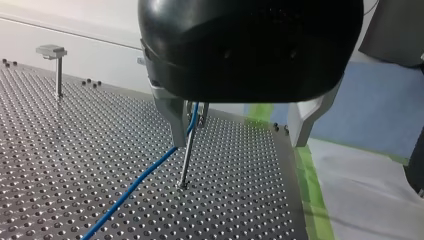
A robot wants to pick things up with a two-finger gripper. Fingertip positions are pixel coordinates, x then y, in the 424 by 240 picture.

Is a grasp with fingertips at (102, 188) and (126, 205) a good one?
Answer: No

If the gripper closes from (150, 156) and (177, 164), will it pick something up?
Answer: No

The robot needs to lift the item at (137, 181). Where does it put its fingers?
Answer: [[134, 174], [157, 189]]

